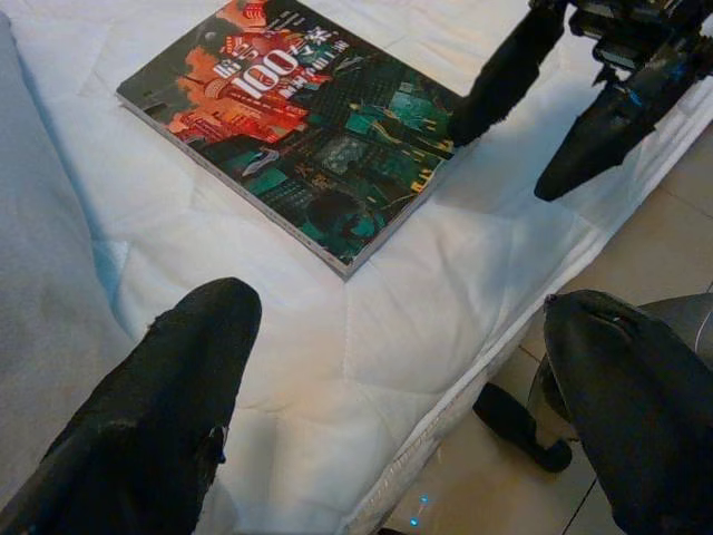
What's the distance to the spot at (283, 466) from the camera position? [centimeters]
23.1 centimeters
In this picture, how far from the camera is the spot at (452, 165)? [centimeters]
30.8 centimeters
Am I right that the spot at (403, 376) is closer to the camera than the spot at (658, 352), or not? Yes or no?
No
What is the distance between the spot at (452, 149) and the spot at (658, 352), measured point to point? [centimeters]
24.3 centimeters
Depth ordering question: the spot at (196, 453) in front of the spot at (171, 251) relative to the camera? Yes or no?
Yes
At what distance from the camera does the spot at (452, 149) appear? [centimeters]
29.7 centimeters
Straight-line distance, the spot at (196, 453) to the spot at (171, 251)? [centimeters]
21.4 centimeters
